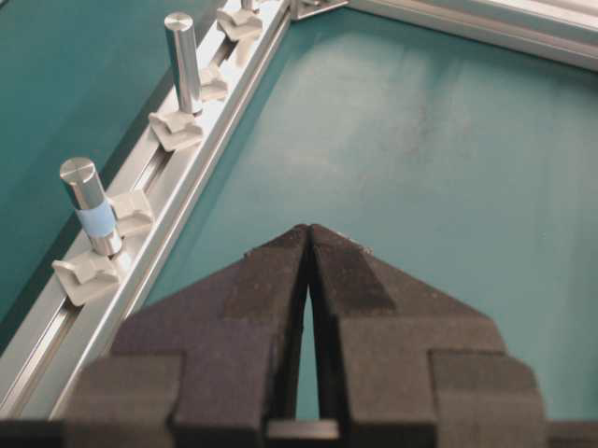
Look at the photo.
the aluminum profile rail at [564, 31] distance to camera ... 34.9 centimeters
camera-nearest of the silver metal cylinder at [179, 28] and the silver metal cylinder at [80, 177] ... the silver metal cylinder at [80, 177]
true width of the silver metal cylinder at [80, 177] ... 1.2 centimeters
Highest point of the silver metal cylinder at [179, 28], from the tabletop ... 7.9 centimeters
